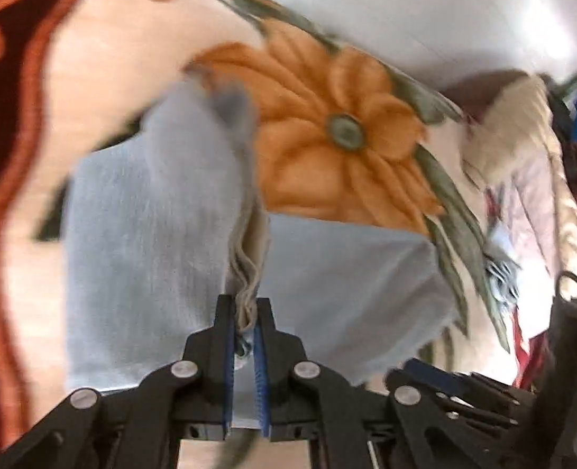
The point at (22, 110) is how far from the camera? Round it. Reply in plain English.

In camera coordinates, the point at (22, 110) has a depth of 23 cm.

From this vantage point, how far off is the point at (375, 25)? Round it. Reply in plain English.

From where the picture was taken, the point at (375, 25) is about 64 cm away.

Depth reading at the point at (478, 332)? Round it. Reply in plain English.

The z-distance from the camera to the point at (478, 332) is 51 cm.

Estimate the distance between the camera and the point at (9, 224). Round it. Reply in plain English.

The image puts the point at (9, 224) at a depth of 20 cm.

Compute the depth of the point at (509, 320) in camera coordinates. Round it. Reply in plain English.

The point at (509, 320) has a depth from the camera of 63 cm.

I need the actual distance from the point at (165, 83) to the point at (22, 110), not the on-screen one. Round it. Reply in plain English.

The actual distance between the point at (165, 83) and the point at (22, 110) is close to 17 cm.

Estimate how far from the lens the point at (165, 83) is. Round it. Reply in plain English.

The point at (165, 83) is at a depth of 34 cm.

